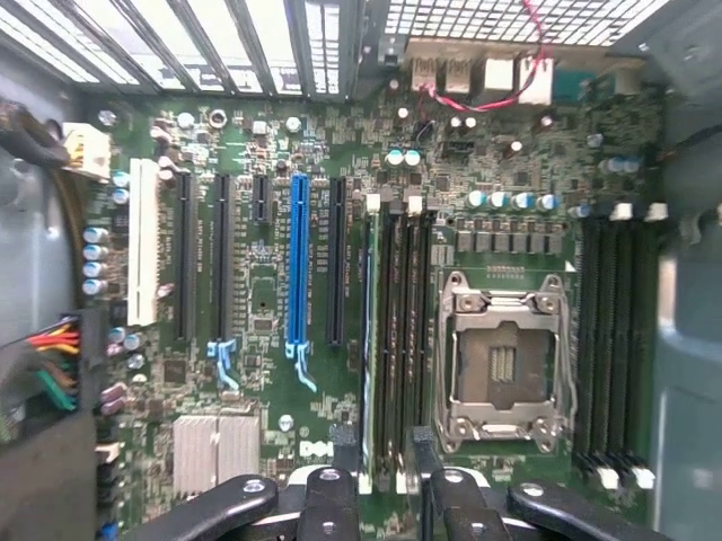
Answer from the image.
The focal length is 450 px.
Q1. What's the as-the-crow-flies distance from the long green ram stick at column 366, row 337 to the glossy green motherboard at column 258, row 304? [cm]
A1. 6.2 centimeters

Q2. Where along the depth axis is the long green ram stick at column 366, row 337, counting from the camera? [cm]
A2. 24.9 centimeters

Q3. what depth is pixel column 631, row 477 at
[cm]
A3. 24.4 centimeters

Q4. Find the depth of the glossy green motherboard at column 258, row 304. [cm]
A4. 24.7 centimeters

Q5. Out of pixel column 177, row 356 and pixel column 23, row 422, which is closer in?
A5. pixel column 23, row 422

